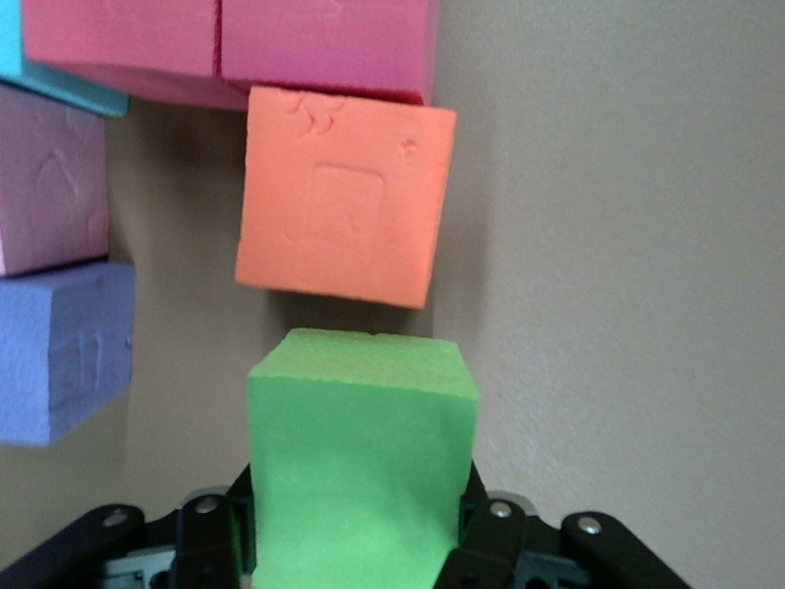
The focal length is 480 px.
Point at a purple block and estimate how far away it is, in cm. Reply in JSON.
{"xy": [60, 350], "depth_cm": 16.7}
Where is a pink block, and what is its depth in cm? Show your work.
Pixel: (50, 178)
Edge pixels: (53, 102), (53, 265)
Size in the image = 265 - 102 = 163 px
Physical size: about 5.9 cm
Depth = focal length * physical size / size in the image = 480 * 5.9 / 163 = 17.4 cm
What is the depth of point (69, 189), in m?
0.182
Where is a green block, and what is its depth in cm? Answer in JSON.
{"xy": [359, 460], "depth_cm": 12.3}
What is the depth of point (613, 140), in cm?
18.6
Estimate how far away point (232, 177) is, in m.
0.202
